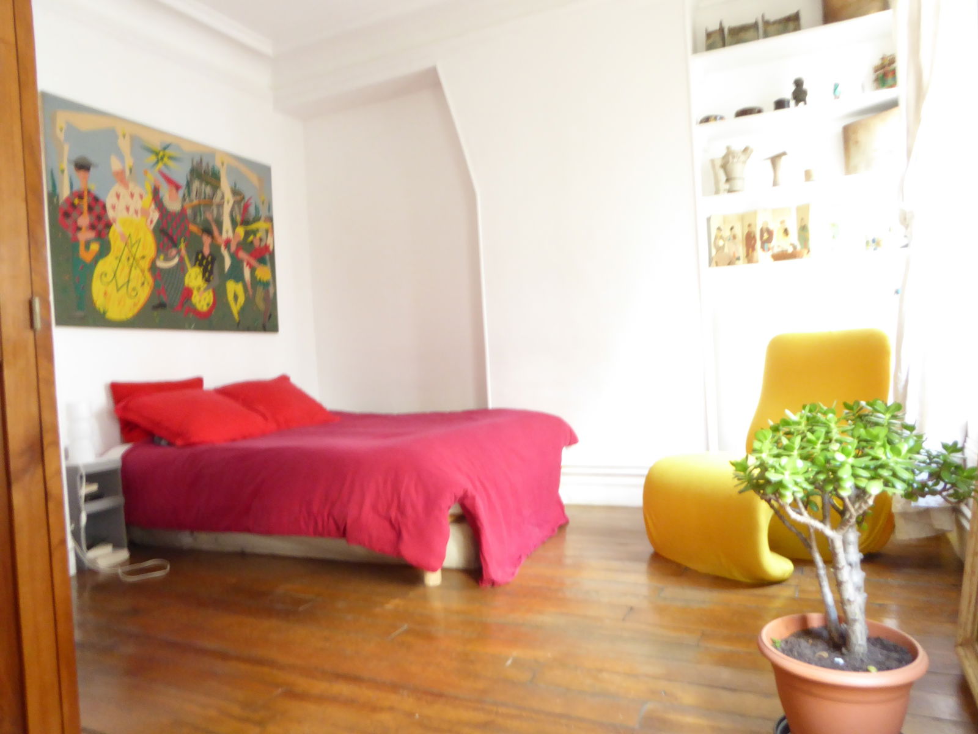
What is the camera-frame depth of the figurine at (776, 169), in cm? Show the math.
Opposite edges: (780, 152), (773, 186)
Real span across the view ~ 17.9 cm
Apparent span = sqrt((780 - 773)**2 + (186 - 152)**2) = 35 px
Focal length ~ 680 px
Distance = focal length * real span / apparent span = 680 * 17.9 / 35 = 347.8 cm
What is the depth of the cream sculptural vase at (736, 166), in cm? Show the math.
Opposite edges: (745, 146), (735, 192)
Real span across the view ~ 23.8 cm
Apparent span = sqrt((745 - 735)**2 + (192 - 146)**2) = 47 px
Distance = focal length * real span / apparent span = 680 * 23.8 / 47 = 344.3 cm
